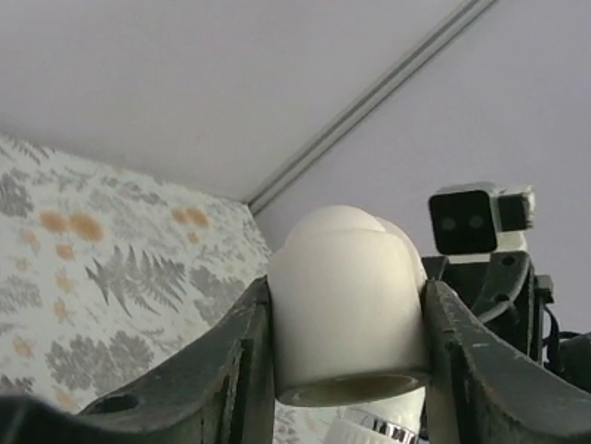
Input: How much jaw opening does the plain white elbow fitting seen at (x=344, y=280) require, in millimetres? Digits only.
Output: 32
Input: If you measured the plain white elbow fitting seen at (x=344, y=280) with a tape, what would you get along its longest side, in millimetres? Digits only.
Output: 47
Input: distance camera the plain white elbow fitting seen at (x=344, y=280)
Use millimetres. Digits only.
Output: 121
